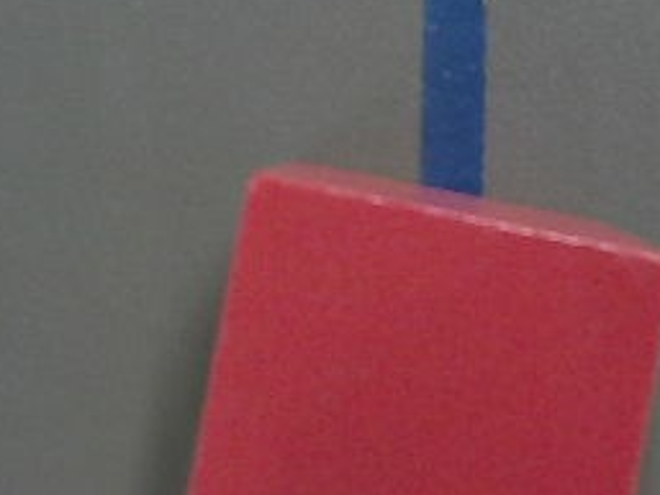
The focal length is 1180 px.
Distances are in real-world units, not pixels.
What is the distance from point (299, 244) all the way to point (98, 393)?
65 mm

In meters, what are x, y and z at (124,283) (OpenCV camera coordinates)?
(-0.033, 0.006, 0.190)

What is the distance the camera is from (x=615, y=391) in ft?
0.460

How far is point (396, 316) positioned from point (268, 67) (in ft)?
0.198

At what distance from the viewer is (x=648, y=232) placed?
0.186m

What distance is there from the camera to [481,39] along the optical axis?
184 millimetres

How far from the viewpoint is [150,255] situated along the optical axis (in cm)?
18.9

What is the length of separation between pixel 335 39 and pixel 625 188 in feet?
0.168

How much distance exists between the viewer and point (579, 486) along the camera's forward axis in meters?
0.142

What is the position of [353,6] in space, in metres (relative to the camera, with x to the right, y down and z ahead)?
(0.004, -0.038, 0.184)

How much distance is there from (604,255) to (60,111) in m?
0.092

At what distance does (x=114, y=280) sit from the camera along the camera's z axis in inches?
7.48

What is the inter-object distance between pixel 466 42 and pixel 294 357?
0.219ft

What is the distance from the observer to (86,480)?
19.3 centimetres

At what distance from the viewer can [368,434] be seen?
14.3 centimetres

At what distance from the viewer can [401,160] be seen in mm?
186

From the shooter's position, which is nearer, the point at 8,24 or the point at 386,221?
the point at 386,221

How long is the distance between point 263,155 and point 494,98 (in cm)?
3.8

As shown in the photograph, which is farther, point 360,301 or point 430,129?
point 430,129

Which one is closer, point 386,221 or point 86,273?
point 386,221

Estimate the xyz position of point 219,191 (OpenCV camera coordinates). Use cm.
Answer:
(-1.7, -0.9, 18.8)
